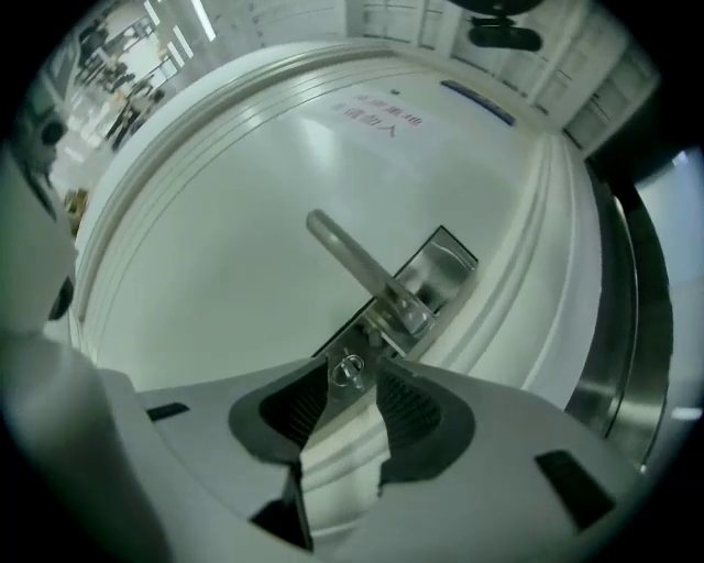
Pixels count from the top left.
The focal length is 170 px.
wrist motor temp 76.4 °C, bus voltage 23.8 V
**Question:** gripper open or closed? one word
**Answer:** Open

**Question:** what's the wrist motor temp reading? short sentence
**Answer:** The wrist motor temperature reads 76.4 °C.

**Question:** Let me check the distance from the lock plate seen at (440, 269) to the round lock cylinder seen at (349, 370).
**Answer:** roughly 153 mm

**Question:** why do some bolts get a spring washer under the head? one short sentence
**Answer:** It keeps some tension on the joint to help stop the bolt working loose under vibration.

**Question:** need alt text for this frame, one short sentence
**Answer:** Fisheye view of an open gripper in front of a pale door with a metal lever handle.

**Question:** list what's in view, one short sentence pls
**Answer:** A pale door with a metal lever handle, a lock plate, red lettering and a dark strip near its edge, plus the gripper's two jaws and part of a room behind.

**Question:** Need depth of the spot at pixel (296, 169) from the camera.
**Answer:** roughly 227 mm

**Question:** How far back from the lens is the round lock cylinder seen at (349, 370)?
**Answer:** roughly 158 mm

